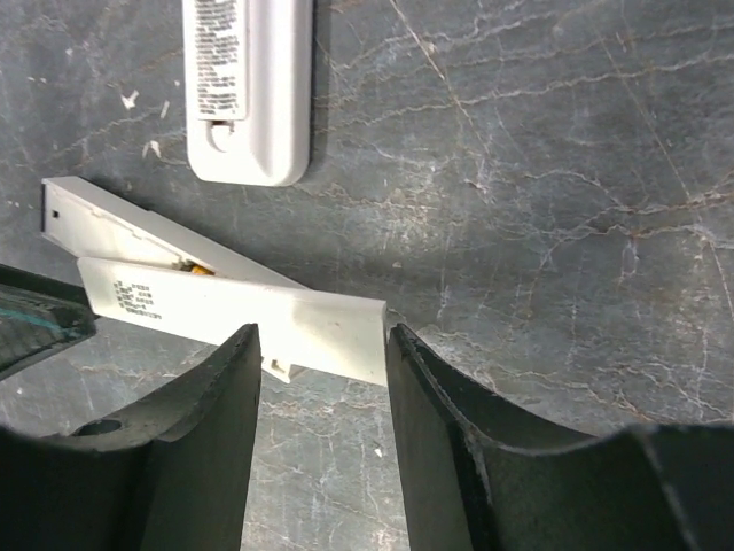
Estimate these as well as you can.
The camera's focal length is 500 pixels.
Input: What's the 3D distance the spot at (357, 316) to the spot at (337, 417) in centimeters? Number only.
Output: 6.7
Input: For my depth test, please say which of the spot at (337, 417) and the spot at (592, 106) is the farther object.
Output: spot at (337, 417)
Input: Estimate the true distance between the spot at (623, 243) and the spot at (592, 106). Answer in centimeters. Number only.
Output: 3.8
Input: Is the spot at (572, 225) nearer the camera than the spot at (309, 154), or is it the reverse?
Output: spot at (572, 225)
Input: the camera and the spot at (357, 316) less than 9.5 centimetres apart? True or false?
Output: false
Input: How far does the spot at (682, 131) lie from the point of view of this shot in centimeters? Number only.
Output: 13.1
